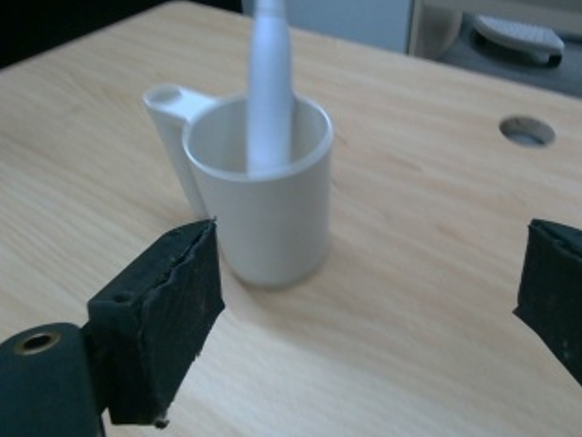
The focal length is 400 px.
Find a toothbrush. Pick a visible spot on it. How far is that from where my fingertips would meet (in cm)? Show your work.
Where the fingertips would meet: at (368, 238), depth ≈ 11.2 cm
Toothbrush: at (269, 91), depth ≈ 20.6 cm
Ahead = object depth - fingertip depth = 20.6 - 11.2 = 9.4 cm
Right of the fingertips ≈ -4.3 cm
Down from the fingertips ≈ -7.0 cm
Total distance = √(ahead² + right² + down²) = √(9.4² + (-4.3)² + (-7.0)²) = 12.5 cm
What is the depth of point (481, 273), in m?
0.26
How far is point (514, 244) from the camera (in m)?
0.28
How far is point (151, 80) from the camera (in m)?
0.45
